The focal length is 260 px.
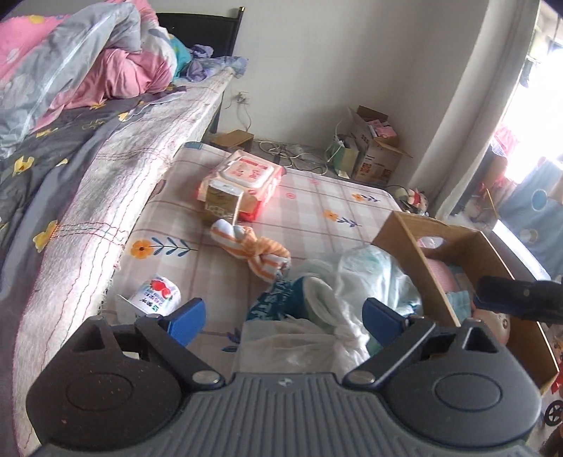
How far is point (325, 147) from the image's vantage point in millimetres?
2032

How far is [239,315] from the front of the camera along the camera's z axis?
13.04 inches

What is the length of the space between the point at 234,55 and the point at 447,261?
181.1 cm

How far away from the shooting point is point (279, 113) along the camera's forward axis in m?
1.835

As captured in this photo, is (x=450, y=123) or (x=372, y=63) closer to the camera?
(x=450, y=123)

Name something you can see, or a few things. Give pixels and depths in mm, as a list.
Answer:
- knotted striped cloth (257, 251): 373 mm
- bed (106, 169): 414 mm
- flowered checked mat (317, 207): 567 mm

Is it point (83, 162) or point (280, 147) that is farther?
point (280, 147)

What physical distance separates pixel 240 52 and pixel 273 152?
0.793 metres

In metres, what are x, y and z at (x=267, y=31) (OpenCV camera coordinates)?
(-0.113, -1.443, 1.382)

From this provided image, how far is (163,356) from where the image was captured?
6.7cm

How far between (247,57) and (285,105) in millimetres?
480

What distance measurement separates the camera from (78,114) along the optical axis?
609 mm

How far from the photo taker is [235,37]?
1.359 m

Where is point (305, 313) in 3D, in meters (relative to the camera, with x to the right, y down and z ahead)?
(0.024, 0.081, 0.284)

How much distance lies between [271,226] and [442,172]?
5.474ft

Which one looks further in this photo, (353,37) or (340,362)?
(353,37)

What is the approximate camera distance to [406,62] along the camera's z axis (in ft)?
5.038

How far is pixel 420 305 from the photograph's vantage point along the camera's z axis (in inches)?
11.13
